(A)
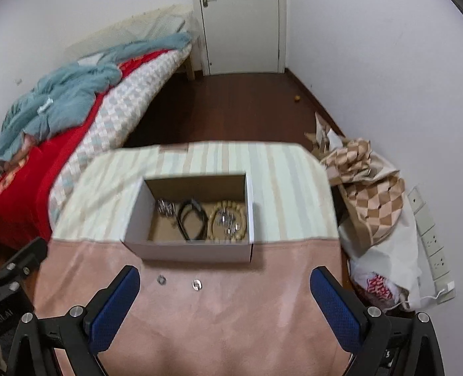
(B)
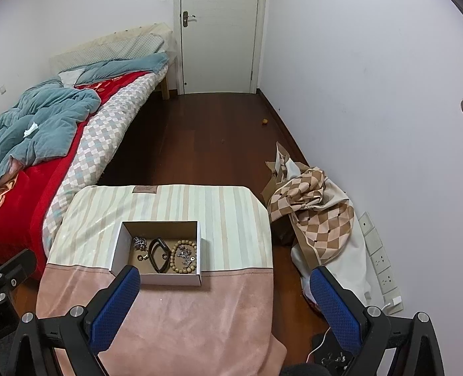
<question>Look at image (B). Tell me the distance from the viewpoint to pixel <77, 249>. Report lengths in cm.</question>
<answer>40.6</answer>
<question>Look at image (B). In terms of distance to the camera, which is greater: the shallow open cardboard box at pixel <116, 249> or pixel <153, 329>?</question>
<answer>shallow open cardboard box at pixel <116, 249></answer>
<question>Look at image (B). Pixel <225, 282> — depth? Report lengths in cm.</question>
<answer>40.0</answer>
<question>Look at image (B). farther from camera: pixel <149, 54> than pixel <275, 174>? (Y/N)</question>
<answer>Y</answer>
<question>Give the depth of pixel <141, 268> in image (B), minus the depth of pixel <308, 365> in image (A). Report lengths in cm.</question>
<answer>22.0</answer>
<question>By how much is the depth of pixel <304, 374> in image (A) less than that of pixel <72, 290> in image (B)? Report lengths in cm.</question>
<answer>15.6</answer>
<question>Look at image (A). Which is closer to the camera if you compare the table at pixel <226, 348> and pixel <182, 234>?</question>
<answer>table at pixel <226, 348></answer>
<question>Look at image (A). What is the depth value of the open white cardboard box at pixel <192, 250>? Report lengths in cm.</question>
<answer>25.9</answer>
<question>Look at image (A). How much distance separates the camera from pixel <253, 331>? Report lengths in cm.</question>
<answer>22.6</answer>
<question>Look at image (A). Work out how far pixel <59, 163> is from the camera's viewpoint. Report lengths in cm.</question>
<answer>42.2</answer>
